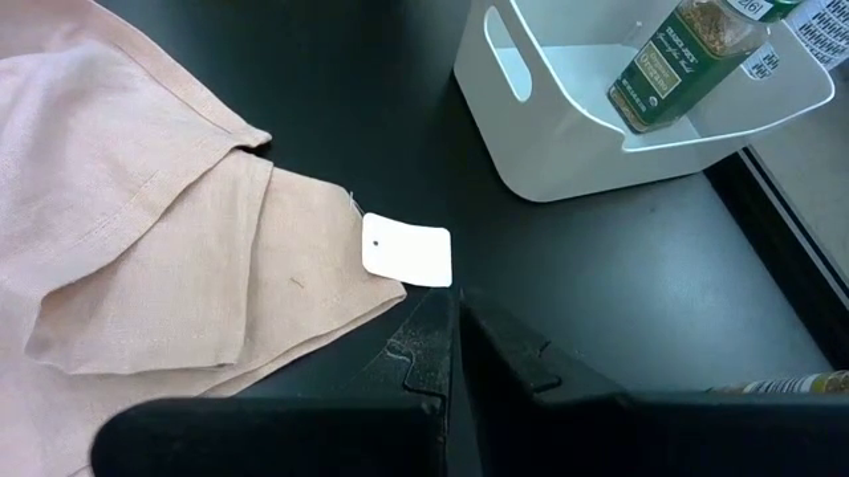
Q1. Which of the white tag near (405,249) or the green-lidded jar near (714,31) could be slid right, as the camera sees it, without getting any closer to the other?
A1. The green-lidded jar.

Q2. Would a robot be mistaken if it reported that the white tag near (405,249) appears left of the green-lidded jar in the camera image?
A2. No.

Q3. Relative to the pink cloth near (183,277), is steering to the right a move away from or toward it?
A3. Away from.

